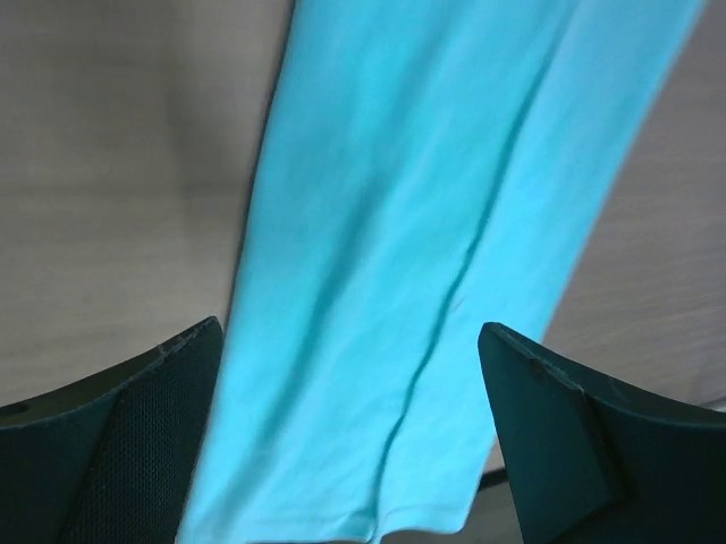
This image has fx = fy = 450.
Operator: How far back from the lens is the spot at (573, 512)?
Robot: Approximately 8.7 centimeters.
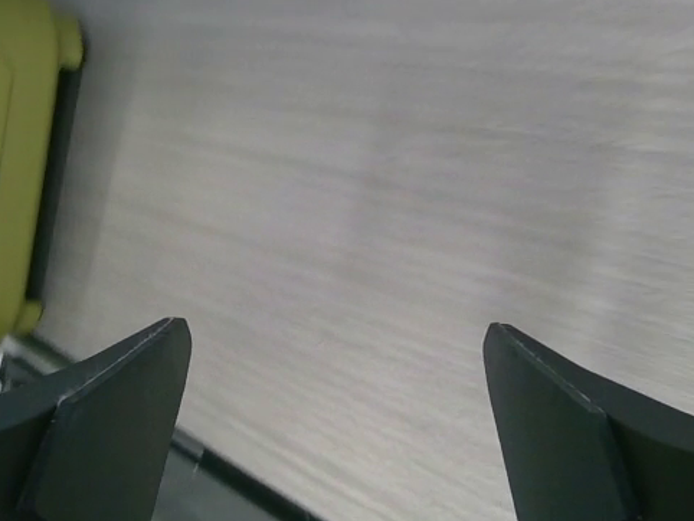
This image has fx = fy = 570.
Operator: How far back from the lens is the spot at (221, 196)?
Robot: Approximately 44.0 centimeters.
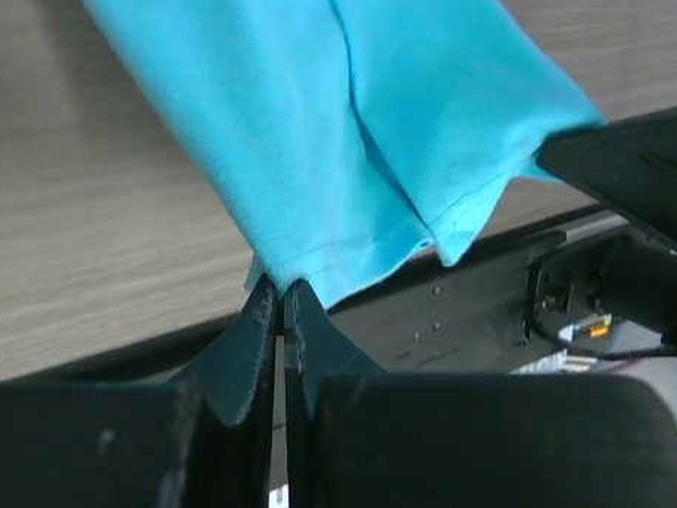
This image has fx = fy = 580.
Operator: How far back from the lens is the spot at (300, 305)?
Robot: Approximately 12.4 centimeters.
